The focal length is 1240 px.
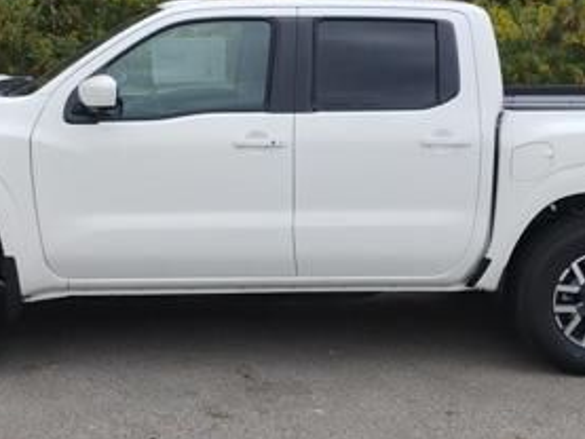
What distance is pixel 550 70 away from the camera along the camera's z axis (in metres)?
15.5

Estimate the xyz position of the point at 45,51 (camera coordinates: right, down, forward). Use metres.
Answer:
(-2.88, -1.96, 14.25)

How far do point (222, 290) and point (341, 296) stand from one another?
614 millimetres

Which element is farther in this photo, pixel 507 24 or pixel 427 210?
pixel 507 24

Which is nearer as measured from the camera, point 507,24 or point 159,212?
point 159,212

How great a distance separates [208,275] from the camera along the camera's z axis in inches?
235

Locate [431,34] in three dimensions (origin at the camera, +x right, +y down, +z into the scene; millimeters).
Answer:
(696, -924, 6149)

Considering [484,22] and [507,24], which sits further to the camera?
[507,24]

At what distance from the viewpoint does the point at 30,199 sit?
228 inches

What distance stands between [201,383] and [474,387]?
4.29 ft

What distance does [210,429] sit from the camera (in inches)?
211

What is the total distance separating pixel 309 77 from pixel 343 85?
173 millimetres

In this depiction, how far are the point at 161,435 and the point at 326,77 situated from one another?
6.27ft

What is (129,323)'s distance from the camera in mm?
6905

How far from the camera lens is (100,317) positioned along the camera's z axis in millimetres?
7028

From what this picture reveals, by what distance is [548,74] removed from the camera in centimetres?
1541

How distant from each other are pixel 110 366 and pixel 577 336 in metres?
2.32

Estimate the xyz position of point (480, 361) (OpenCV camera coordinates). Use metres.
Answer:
(0.96, 0.73, 6.42)

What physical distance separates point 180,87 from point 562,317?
2.20m

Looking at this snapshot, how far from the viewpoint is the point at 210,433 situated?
5303 mm

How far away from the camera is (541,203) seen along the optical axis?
6.07 metres
